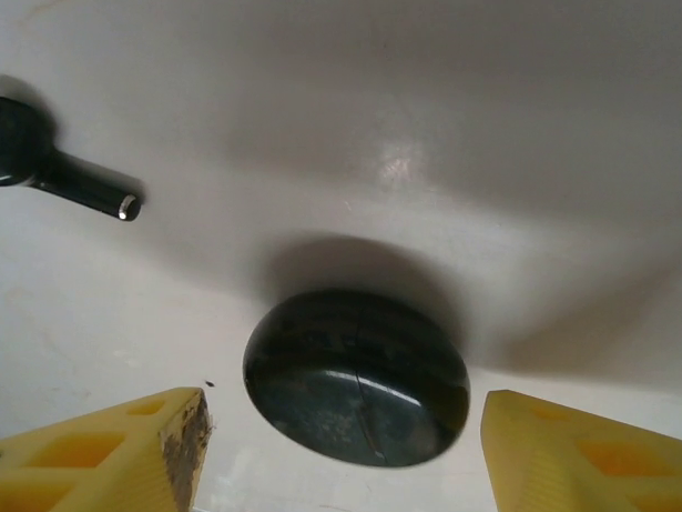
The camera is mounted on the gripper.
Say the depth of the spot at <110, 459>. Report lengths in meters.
0.062
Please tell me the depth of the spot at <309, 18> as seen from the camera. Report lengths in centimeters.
5.9
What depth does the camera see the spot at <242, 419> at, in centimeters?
14.8
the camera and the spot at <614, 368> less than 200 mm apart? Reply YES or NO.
YES
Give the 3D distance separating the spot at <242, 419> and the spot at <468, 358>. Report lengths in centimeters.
8.6
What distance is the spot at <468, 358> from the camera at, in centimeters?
9.7
